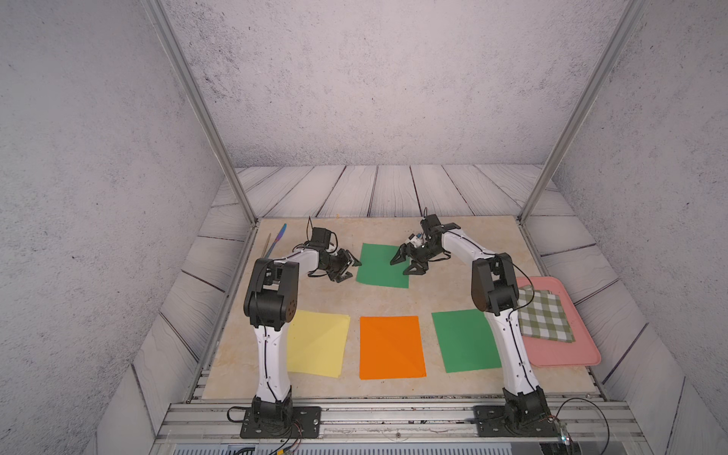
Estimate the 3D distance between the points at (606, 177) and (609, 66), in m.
0.30
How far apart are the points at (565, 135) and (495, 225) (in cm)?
40.8
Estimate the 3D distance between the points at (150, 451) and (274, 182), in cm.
87.8
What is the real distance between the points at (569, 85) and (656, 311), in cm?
67.0
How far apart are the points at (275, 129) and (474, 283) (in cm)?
79.9
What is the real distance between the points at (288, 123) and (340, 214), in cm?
43.4
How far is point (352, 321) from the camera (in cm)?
93.1
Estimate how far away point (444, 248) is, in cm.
84.3
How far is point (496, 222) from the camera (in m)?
1.23
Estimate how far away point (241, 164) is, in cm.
106.9
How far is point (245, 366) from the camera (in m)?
0.85
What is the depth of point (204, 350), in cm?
92.3
